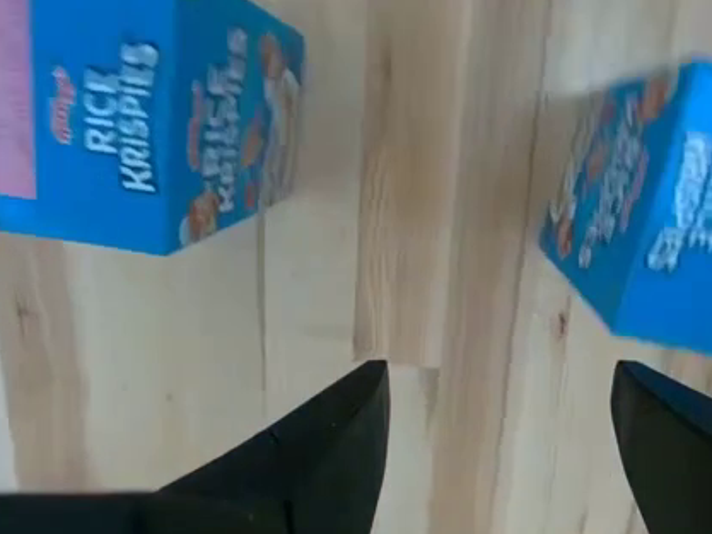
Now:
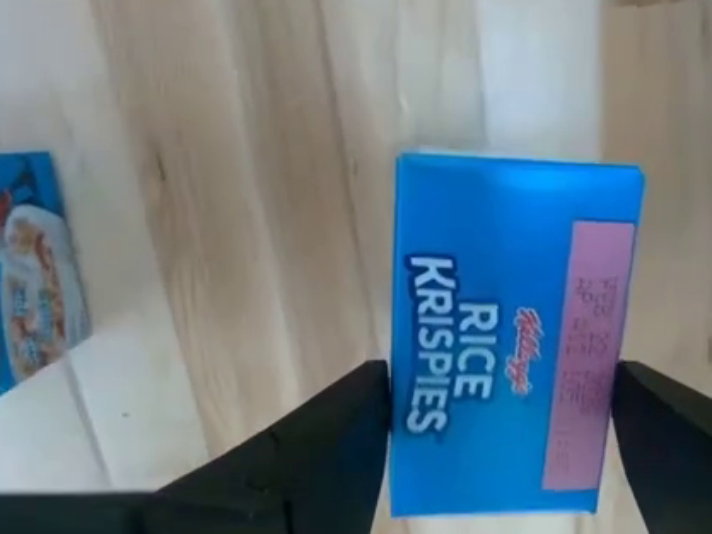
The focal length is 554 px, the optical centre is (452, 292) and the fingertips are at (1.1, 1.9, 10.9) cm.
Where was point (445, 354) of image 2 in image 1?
[689, 214]
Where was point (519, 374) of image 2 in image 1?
out of view
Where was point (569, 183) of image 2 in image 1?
out of view
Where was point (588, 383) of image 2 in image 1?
out of view
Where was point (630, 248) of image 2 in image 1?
out of view
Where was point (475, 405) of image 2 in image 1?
[700, 256]
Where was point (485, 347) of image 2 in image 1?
out of view
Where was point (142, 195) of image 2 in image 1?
[365, 88]
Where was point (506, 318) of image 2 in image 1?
out of view
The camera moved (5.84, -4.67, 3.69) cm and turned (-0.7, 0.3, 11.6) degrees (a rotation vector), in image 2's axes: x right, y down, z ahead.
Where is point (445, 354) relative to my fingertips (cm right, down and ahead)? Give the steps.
Same point in image 1: (689, 214)
Lens distortion: small
Corrected for the turn = (689, 214) rotated by (0.7, -0.3, -11.6) degrees = (665, 161)
Shift in x = 665 − 445 = 220 px
Pixels from centre = 665 − 452 = 213 px
Depth = (focal length × move right − pixels from centre × move ahead) / shift = (554 × 5.84 − 213 × 3.69) / 220 = (3235.36 − 785.97) / 220 = 2449.39 / 220 = 11.1 cm
Right of the camera = (x − centre x) × depth / focal length = (445 − 452) × 11.1 / 554 = -0.1 cm
Down from the camera = (y − centre y) × depth / focal length = (354 − 292) × 11.1 / 554 = 1.2 cm
Offset = (right, down, depth) − fingertips = (-0.1, 1.2, 11.1) − (1.1, 1.9, 10.9) = (-1.2, -0.7, 0.2) cm
If I closed now, would that point be between the fingertips? yes
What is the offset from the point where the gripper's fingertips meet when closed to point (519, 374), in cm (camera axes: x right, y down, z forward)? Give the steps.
Same point in image 1: out of view, so can't triangulate
Depth ≈ 10.4 cm
Right of the camera = (x − centre x) × depth / focal length = (519 − 452) × 10.4 / 554 = 1.3 cm
Down from the camera = (y − centre y) × depth / focal length = (374 − 292) × 10.4 / 554 = 1.5 cm
Offset = (right, down, depth) − fingertips = (1.3, 1.5, 10.4) − (1.1, 1.9, 10.9) = (0.2, -0.4, -0.5) cm
If I closed now, would that point be between the fingertips? yes
